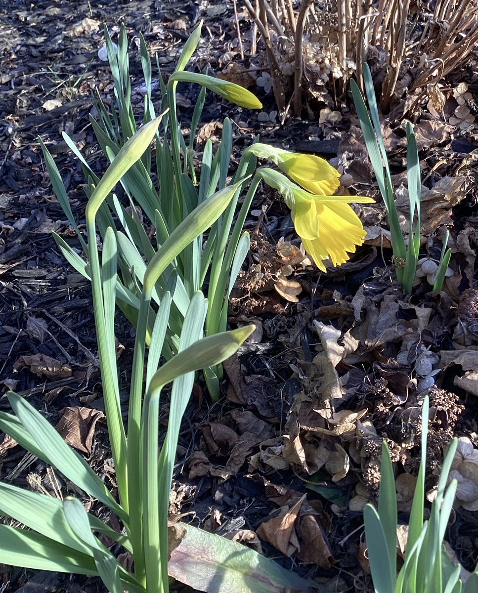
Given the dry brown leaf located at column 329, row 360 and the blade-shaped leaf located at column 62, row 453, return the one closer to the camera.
It looks like the blade-shaped leaf is nearer.
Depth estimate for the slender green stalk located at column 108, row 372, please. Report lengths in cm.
I'd estimate 50.6 cm.
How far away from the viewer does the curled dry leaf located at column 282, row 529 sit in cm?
Its depth is about 58.1 cm.
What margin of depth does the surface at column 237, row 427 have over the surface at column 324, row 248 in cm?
15.0 cm.
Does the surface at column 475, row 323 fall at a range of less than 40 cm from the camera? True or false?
false
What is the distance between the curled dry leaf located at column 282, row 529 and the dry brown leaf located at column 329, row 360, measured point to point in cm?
About 14.8 cm, straight-line.
